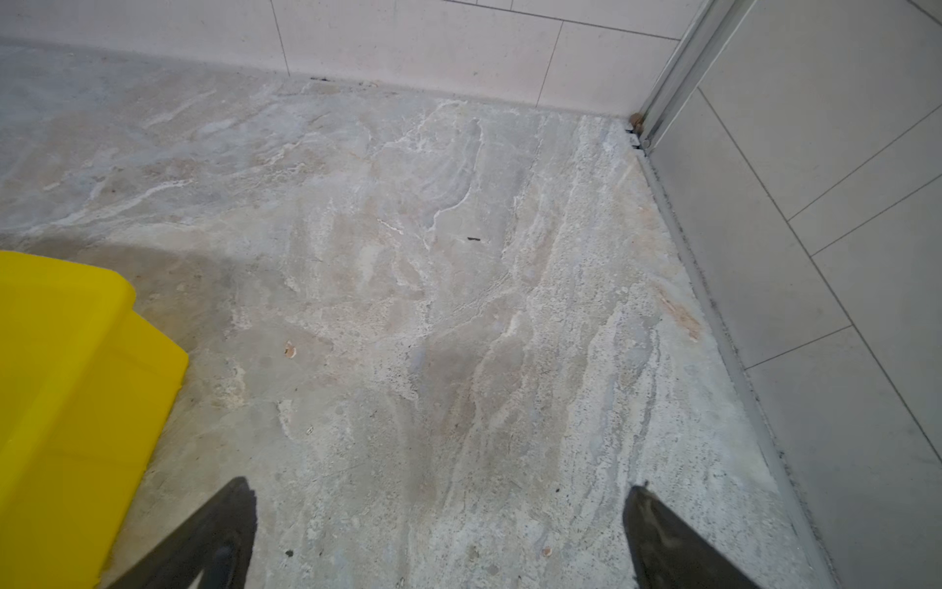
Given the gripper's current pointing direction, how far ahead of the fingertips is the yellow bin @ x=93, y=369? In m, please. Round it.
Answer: About 0.07 m, forward only.
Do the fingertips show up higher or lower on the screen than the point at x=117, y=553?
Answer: The fingertips are higher in the image.
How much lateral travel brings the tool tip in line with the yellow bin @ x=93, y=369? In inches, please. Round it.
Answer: 7 in left.
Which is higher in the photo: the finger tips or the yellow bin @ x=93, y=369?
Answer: The yellow bin @ x=93, y=369 is higher in the photo.
